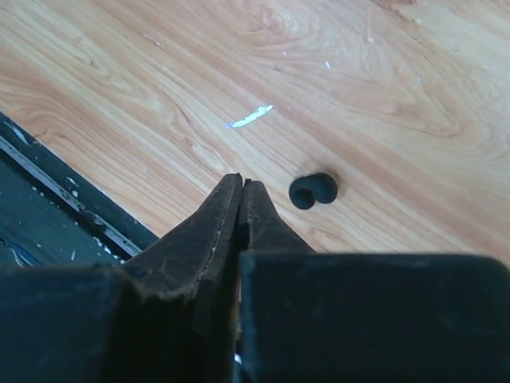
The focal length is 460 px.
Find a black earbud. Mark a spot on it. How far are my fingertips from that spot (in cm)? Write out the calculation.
Where the fingertips would meet: pixel (242, 187), depth ≈ 14.9 cm
Black earbud: pixel (314, 188), depth ≈ 24.8 cm
Ahead = object depth - fingertip depth = 24.8 - 14.9 = 9.9 cm
Right of the fingertips ≈ 3.5 cm
Down from the fingertips ≈ 1.2 cm
Straight-line distance = √(ahead² + right² + down²) = √(9.9² + 3.5² + 1.2²) = 10.6 cm
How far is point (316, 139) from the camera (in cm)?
25.1
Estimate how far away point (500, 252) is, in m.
0.224
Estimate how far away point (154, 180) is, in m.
0.303
